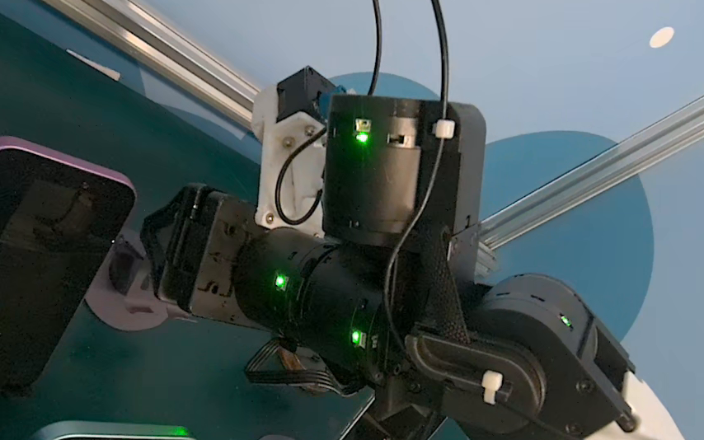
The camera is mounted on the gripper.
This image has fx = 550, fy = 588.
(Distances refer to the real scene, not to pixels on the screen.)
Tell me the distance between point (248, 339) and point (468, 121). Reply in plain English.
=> Point (468, 121) lies at a distance from point (248, 339) of about 13.4 in.
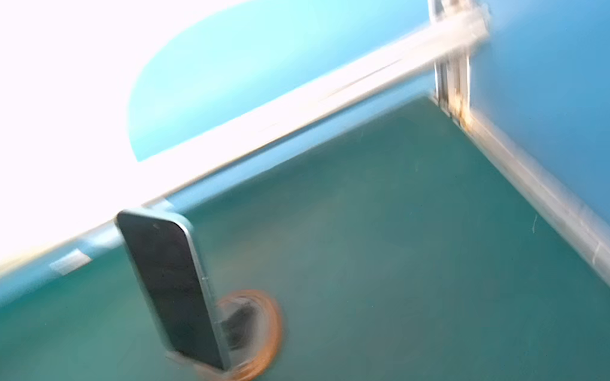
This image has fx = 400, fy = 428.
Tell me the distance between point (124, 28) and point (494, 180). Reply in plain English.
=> Point (494, 180) lies at a distance from point (124, 28) of about 15.9 in.
